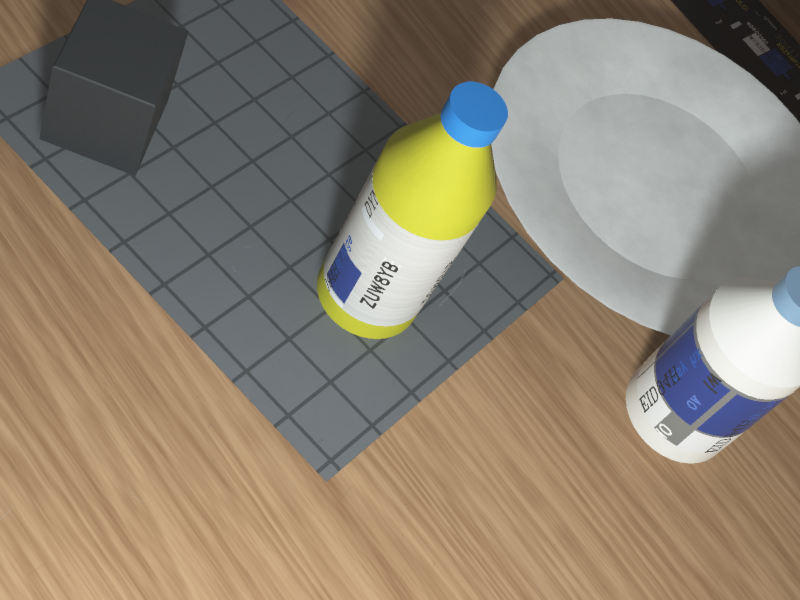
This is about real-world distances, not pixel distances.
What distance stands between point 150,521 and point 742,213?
18.27 inches

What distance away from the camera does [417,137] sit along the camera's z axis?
0.677 m

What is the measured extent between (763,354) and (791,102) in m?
1.512

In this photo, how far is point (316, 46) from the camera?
883mm

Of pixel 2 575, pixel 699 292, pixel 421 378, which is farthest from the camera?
pixel 699 292

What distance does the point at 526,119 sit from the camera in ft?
2.935

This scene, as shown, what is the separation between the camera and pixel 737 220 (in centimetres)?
92.2

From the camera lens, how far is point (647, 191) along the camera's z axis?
2.981 feet

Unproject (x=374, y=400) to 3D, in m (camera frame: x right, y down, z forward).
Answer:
(-0.014, 0.056, 0.762)

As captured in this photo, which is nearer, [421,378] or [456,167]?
[456,167]

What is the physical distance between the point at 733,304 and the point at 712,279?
0.152 m

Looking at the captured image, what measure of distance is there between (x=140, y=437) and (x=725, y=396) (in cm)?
31.6

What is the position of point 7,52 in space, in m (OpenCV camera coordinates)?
(-0.231, -0.145, 0.803)

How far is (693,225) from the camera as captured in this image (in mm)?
906

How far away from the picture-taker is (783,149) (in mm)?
960

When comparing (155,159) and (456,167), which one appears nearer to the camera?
(456,167)

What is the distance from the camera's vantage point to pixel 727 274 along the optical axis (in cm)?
89.3

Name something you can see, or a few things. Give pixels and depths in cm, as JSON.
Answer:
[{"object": "bottle", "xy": [413, 215], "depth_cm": 68.5}, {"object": "plate", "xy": [648, 166], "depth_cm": 92.1}]
